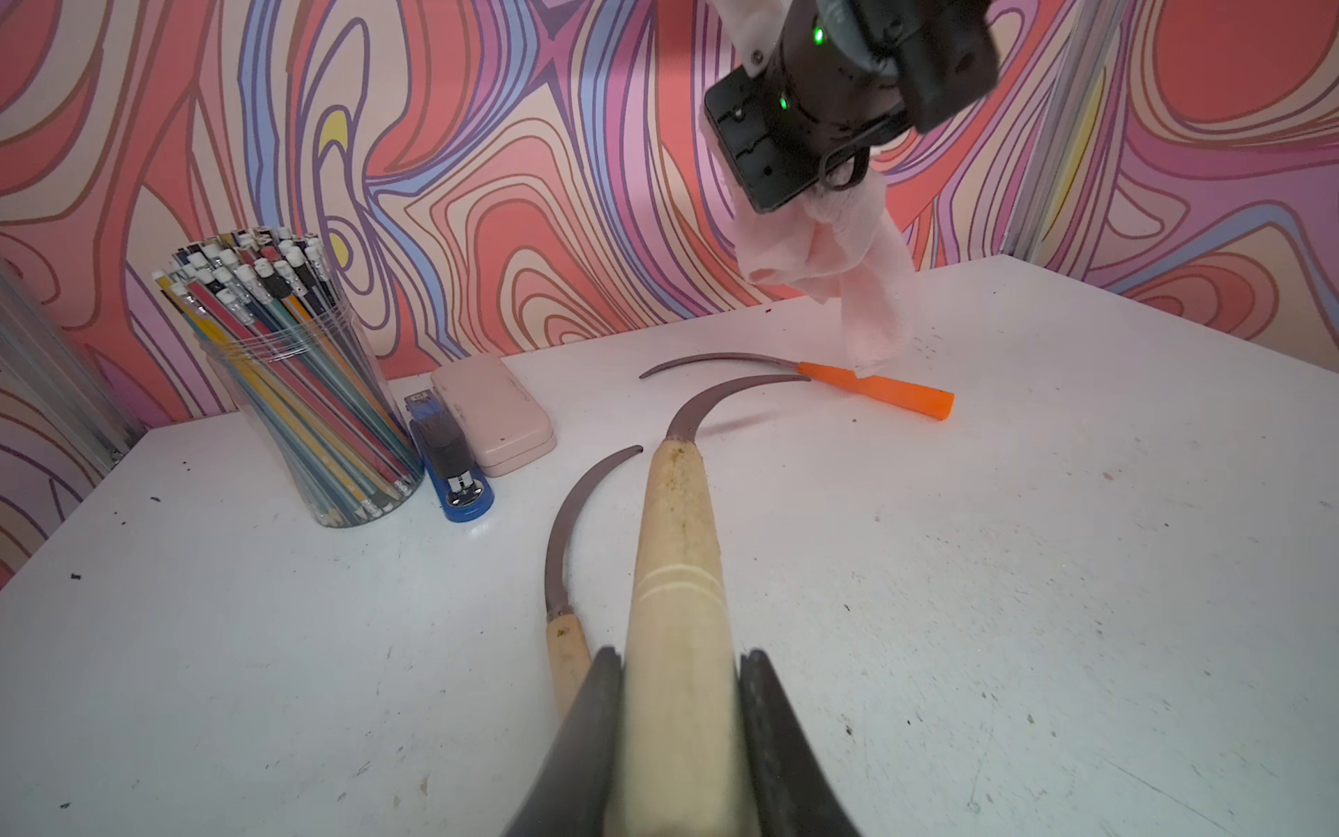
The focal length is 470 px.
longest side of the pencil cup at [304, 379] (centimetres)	14.5
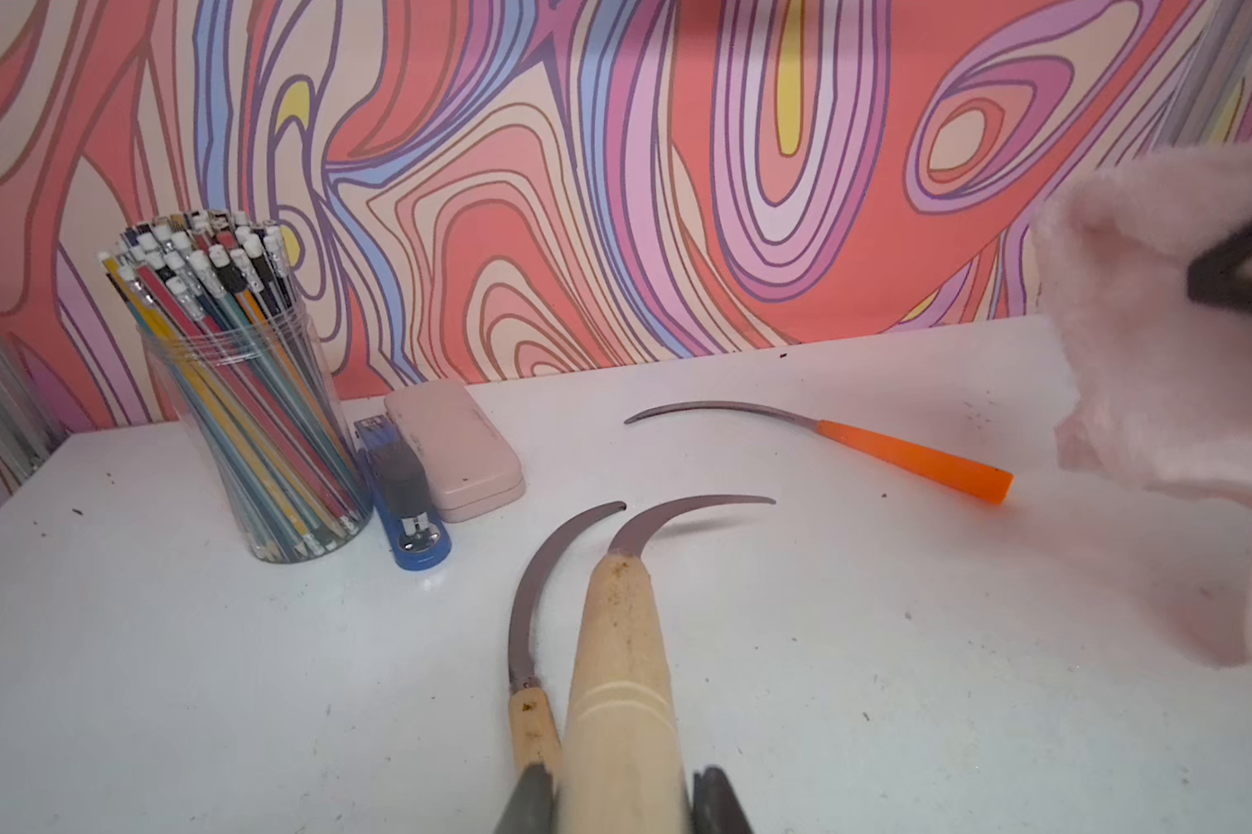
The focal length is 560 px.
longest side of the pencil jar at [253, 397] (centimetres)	14.4
